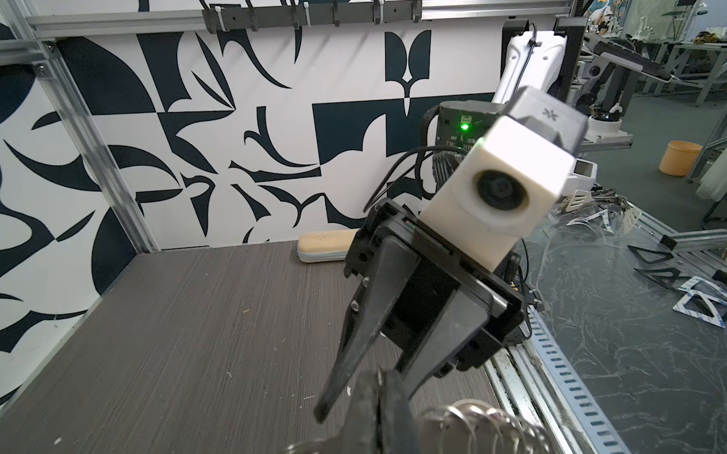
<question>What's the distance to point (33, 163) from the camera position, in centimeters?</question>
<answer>54.6cm or so.</answer>
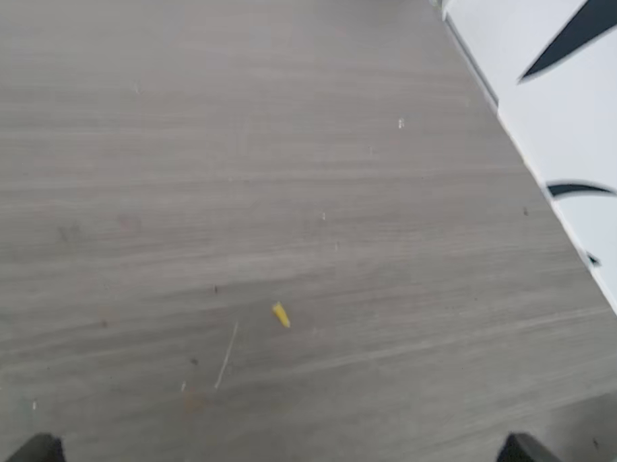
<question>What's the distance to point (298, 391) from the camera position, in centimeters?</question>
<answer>19.7cm or so.</answer>
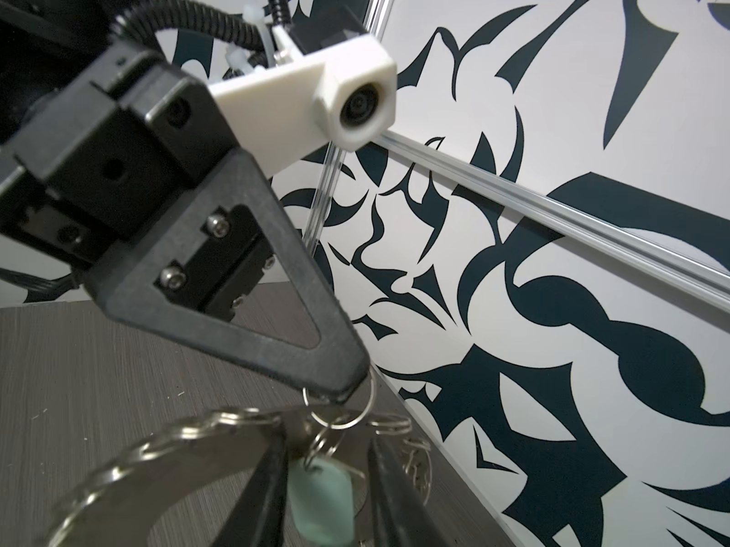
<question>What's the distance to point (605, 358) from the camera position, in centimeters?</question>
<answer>43.5cm or so.</answer>
